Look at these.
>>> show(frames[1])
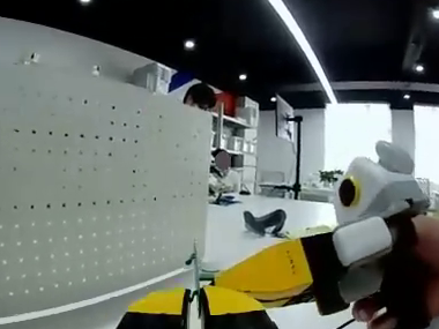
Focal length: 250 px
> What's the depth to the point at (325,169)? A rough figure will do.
Its depth is about 211 inches.
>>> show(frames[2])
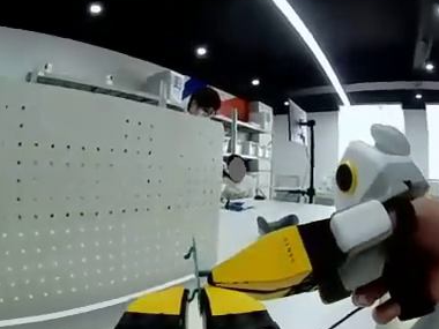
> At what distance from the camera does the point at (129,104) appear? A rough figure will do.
Maybe 16 inches.
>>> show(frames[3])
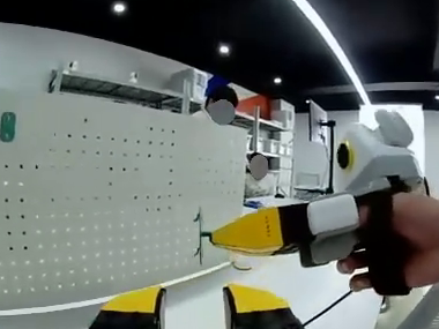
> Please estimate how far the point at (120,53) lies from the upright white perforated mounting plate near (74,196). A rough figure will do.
Straight line: 123 inches.
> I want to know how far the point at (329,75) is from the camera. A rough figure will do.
It's 174 inches away.
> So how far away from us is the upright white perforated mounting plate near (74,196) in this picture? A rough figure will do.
It's roughly 13 inches from the lens.
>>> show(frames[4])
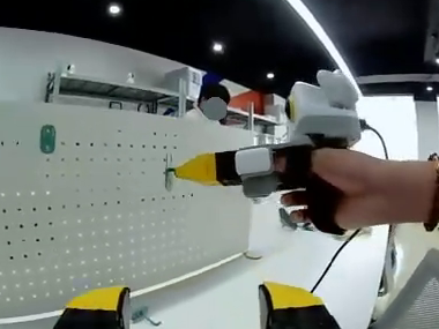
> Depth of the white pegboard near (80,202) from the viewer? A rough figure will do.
Looks like 14 inches.
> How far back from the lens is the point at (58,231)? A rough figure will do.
Maybe 13 inches.
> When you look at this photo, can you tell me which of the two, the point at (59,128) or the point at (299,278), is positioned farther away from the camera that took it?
It's the point at (299,278).
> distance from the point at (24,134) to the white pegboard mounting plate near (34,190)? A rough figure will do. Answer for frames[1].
I'd say 3 inches.
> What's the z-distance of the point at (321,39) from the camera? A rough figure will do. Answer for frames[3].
Estimated at 127 inches.
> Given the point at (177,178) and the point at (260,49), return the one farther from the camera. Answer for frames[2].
It's the point at (260,49).
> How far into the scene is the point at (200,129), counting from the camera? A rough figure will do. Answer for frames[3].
Its depth is about 21 inches.
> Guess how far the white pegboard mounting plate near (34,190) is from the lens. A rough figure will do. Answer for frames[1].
It's about 10 inches away.
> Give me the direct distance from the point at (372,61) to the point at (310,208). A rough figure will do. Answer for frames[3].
Estimated: 188 inches.
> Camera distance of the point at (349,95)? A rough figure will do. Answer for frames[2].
The depth is 197 inches.
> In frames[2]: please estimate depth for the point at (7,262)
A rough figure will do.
Maybe 9 inches.
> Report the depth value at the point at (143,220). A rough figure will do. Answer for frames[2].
17 inches from the camera.
